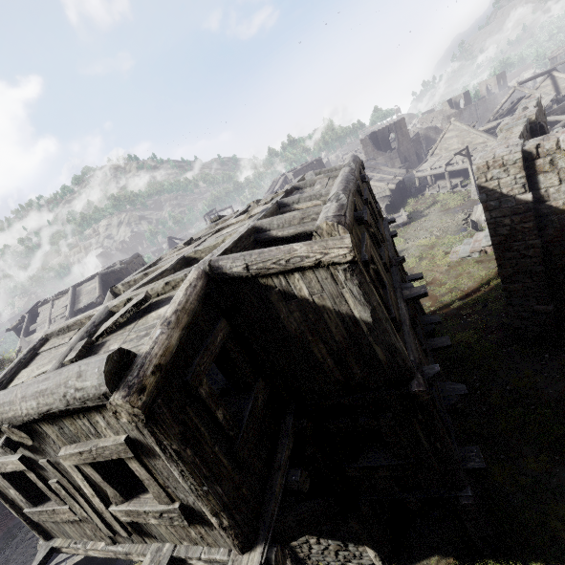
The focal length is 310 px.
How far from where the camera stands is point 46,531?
563cm

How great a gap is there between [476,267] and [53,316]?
31.6 metres

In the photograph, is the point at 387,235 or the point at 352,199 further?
the point at 387,235

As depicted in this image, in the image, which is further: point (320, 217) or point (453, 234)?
point (453, 234)

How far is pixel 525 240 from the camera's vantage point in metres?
10.4

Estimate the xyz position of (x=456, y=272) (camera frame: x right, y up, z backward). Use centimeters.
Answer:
(1124, 62, -1977)

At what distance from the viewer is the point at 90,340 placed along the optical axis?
4.94 m

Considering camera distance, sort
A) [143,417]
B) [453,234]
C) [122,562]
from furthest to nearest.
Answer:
[453,234] > [122,562] > [143,417]

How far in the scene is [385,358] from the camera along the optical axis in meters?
4.91

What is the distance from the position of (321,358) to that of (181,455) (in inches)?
102

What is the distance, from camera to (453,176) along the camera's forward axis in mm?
34743

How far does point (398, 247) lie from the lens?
2706 cm

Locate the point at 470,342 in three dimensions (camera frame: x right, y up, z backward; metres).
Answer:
(8.43, -2.69, -13.67)

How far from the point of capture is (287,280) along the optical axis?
4817 millimetres

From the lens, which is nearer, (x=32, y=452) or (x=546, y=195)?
(x=32, y=452)

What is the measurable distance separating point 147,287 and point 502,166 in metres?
10.9

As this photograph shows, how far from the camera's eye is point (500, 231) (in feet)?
35.1

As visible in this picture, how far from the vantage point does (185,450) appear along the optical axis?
3475 mm

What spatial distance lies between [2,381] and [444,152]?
4098cm

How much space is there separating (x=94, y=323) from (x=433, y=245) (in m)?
24.5

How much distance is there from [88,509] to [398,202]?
39.6 m

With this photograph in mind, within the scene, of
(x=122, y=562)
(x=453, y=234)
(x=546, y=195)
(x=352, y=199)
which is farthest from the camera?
(x=453, y=234)

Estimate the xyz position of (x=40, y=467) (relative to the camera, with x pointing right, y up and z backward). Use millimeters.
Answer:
(-3592, -2741, -4514)
